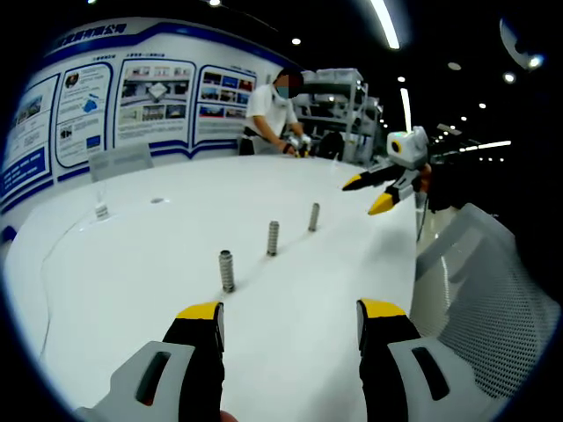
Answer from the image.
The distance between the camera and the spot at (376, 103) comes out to 102.6 in.
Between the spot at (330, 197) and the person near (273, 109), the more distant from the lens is the person near (273, 109).
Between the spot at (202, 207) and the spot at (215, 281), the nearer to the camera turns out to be the spot at (215, 281).
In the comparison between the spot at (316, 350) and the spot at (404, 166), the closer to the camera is the spot at (316, 350).
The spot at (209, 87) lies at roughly 70.9 in from the camera.
